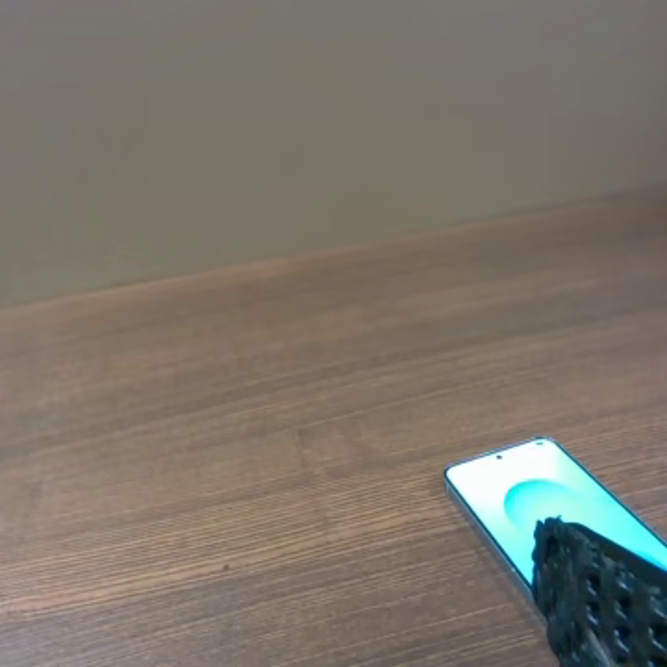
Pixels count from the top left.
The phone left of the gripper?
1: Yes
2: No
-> 2
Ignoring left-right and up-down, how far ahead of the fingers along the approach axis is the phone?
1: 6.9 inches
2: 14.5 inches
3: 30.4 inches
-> 1
